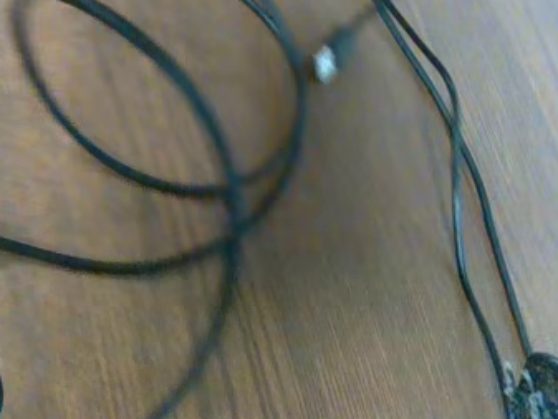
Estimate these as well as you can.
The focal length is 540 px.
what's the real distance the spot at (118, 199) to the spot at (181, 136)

3.6 cm

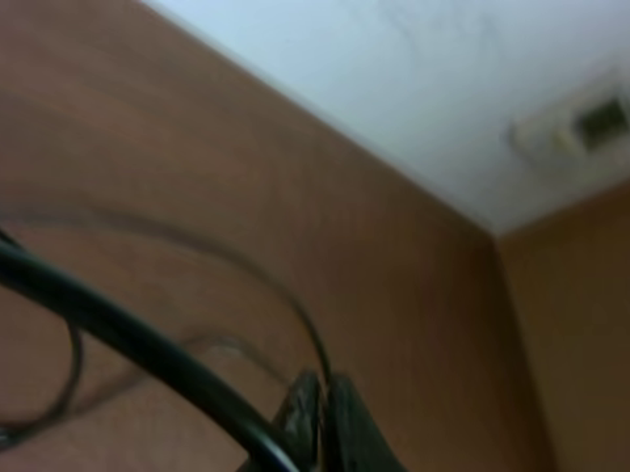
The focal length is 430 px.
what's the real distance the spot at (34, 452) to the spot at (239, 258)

16.5 cm

